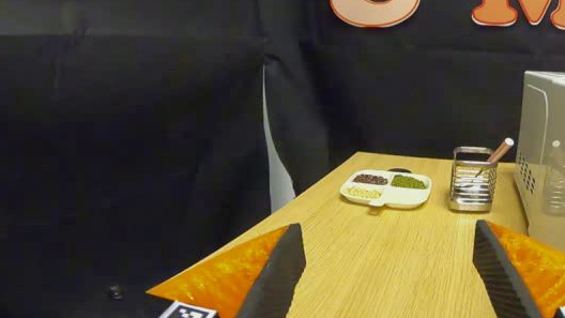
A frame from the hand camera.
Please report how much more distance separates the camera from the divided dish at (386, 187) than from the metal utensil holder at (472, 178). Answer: 96 millimeters
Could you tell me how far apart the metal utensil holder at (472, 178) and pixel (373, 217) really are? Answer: 185 millimeters
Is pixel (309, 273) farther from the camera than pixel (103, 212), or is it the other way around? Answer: pixel (103, 212)
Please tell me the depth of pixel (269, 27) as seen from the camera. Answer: 1006 millimeters
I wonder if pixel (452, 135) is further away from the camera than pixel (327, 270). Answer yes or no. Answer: yes
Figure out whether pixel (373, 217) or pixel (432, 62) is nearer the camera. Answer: pixel (373, 217)
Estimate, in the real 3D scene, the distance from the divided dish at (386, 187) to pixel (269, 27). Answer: 700 millimeters
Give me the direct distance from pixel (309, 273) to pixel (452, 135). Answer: 685 millimeters
